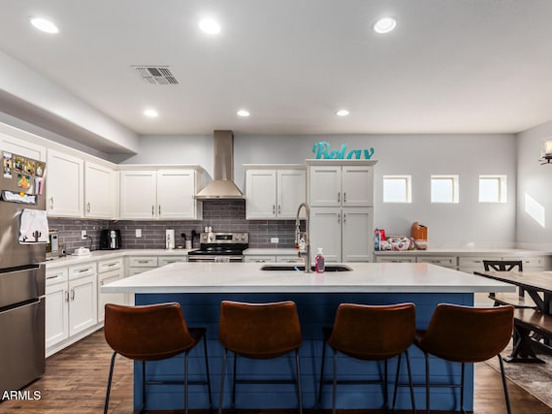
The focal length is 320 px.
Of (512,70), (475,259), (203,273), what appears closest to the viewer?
(203,273)

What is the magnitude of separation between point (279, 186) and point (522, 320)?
3307mm

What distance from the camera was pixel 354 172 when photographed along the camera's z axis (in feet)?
15.4

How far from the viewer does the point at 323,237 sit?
4.65 meters

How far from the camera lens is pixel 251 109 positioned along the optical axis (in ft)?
13.6

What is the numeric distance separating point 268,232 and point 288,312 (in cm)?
354

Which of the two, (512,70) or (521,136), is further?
(521,136)

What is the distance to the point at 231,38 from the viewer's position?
2.55 m

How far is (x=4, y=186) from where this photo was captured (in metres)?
2.48

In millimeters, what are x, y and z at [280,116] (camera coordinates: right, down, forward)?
(68, -1240, 4441)

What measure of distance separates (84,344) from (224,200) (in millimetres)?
2673

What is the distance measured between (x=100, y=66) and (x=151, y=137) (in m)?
2.44

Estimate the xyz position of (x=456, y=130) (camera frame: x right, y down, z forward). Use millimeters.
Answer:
(2859, -1215, 5065)

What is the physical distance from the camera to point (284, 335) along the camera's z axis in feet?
5.86

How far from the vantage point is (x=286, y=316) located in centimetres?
177

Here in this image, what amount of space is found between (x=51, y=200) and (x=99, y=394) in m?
2.11

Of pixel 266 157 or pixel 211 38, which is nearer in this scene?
pixel 211 38

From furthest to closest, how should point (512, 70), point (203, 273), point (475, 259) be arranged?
point (475, 259) > point (512, 70) > point (203, 273)

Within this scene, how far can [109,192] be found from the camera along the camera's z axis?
480 centimetres

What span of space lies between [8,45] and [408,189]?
527 cm

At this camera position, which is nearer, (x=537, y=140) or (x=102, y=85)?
(x=102, y=85)

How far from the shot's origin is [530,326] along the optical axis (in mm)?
2733

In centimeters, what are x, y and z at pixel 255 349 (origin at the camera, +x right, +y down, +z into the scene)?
(-11, 78, 178)
